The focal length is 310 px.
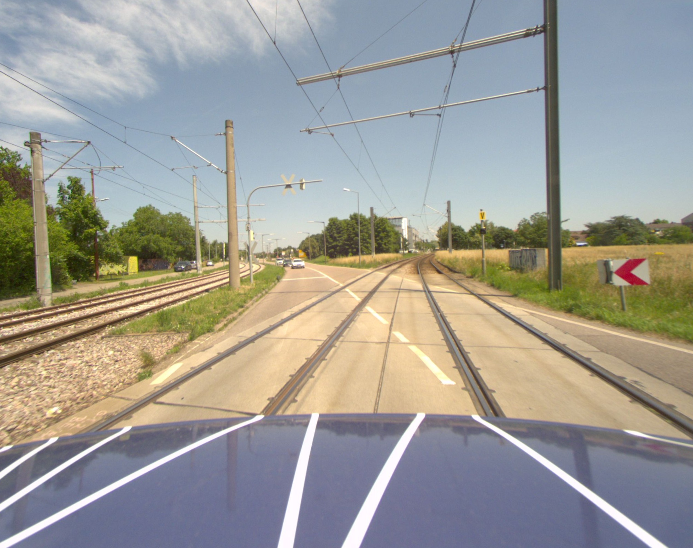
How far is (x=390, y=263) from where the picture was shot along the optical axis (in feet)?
161

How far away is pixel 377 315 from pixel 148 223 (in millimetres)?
63831

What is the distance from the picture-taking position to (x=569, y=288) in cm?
1088

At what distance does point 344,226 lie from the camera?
3019 inches

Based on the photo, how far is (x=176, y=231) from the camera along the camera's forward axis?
64480 mm

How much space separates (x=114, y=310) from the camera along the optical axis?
11097 mm

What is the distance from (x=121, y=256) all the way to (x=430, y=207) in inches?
1349

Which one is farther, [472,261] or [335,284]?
[472,261]

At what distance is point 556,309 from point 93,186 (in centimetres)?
3385

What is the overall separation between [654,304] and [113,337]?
11.8 metres

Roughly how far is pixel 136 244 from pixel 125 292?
157 feet

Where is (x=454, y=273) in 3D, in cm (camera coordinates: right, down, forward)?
(792, -11, 2438)

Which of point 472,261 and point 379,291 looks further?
point 472,261

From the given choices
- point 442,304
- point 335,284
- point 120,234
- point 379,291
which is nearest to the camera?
point 442,304

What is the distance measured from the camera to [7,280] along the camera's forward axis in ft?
53.7

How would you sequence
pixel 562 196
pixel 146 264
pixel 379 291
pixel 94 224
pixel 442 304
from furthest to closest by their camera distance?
pixel 146 264 > pixel 94 224 > pixel 379 291 > pixel 442 304 > pixel 562 196

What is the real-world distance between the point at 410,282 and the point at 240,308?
11910 mm

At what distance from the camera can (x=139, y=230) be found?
5735 centimetres

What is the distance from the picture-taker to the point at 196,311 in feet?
28.5

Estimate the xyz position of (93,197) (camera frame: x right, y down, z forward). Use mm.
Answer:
(-21864, -6611, 24679)

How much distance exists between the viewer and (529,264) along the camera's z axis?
49.7 feet

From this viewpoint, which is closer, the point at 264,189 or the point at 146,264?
the point at 264,189

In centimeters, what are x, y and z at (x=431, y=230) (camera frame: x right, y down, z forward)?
(2021, -1064, 7784)
